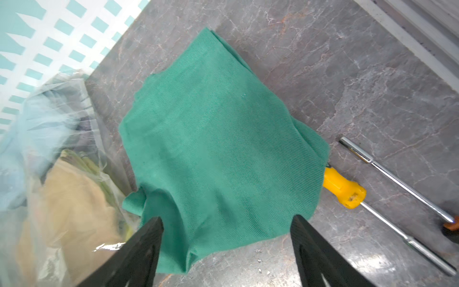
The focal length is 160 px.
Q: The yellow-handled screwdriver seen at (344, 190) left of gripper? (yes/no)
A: no
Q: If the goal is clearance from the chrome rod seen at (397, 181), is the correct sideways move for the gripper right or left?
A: left
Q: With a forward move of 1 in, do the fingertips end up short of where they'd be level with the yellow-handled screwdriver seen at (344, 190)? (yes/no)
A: yes
